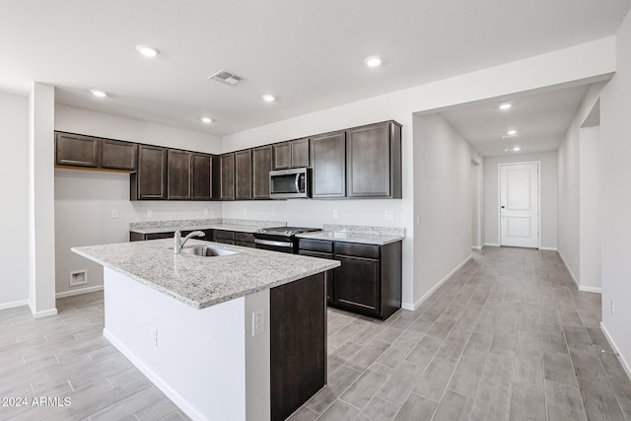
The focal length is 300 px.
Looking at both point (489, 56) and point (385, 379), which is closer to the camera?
point (385, 379)

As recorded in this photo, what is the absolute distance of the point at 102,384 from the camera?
7.03 ft

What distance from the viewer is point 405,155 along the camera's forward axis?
3.52 m

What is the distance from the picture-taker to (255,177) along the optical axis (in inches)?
190

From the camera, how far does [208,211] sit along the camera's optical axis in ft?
19.2

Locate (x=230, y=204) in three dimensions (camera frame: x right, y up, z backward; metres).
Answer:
(-1.69, 0.12, -5.89)

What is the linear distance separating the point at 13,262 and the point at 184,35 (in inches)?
145

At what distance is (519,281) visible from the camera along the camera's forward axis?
15.5ft

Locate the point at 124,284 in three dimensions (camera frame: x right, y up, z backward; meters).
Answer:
(-1.60, -0.62, -2.50)

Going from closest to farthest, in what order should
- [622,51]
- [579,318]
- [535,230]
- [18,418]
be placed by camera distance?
[18,418]
[622,51]
[579,318]
[535,230]

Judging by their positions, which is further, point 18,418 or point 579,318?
point 579,318

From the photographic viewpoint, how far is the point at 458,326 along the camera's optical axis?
10.0 ft

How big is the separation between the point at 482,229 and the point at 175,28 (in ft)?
27.9

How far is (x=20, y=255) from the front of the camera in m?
3.78

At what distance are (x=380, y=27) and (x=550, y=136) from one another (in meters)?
5.43

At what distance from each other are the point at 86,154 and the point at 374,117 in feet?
12.6

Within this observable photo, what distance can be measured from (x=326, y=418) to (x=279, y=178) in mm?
3182

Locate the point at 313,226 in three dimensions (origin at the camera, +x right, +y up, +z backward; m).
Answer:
(-0.04, -0.24, -4.50)

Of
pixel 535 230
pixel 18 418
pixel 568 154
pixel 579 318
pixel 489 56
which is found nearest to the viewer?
pixel 18 418

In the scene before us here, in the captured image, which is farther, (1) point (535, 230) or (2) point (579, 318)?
(1) point (535, 230)

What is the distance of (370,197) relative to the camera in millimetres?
3475

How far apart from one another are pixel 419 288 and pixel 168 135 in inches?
184

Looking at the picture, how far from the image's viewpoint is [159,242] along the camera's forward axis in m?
3.02
